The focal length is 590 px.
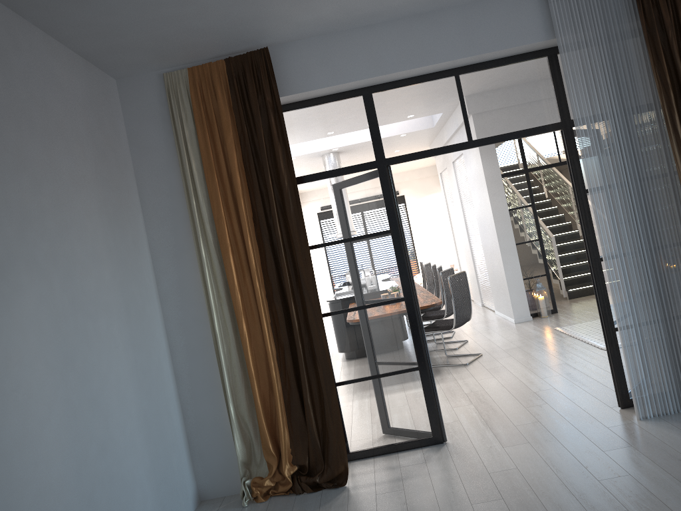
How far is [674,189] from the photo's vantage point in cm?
406

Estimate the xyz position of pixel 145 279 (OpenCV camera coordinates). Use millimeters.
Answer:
(-1333, 272, 4039)

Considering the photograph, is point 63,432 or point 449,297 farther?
point 449,297

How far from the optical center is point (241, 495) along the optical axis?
398 cm

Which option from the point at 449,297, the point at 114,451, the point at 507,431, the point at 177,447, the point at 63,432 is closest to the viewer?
the point at 63,432

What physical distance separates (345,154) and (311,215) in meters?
0.52

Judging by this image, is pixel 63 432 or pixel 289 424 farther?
pixel 289 424

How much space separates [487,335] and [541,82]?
14.6 feet

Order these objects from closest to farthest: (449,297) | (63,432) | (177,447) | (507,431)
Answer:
(63,432) < (177,447) < (507,431) < (449,297)

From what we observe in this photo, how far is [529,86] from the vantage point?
14.3ft

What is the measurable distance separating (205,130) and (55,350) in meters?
1.94

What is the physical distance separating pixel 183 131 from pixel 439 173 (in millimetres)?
8979

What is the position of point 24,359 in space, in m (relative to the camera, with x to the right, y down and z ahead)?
(-1.34, 0.51, 2.50)

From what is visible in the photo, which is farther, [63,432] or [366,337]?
[366,337]

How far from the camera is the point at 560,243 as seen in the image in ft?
35.3

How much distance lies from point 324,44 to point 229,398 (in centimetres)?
257

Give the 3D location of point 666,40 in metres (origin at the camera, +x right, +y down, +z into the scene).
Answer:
(2.22, -1.36, 4.01)

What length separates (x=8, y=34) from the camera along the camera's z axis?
2907 mm

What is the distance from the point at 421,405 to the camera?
172 inches

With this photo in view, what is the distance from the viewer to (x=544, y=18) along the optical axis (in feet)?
13.6

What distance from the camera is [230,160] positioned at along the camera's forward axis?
13.5ft

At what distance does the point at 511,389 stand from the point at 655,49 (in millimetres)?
3028

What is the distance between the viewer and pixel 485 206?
29.1 ft
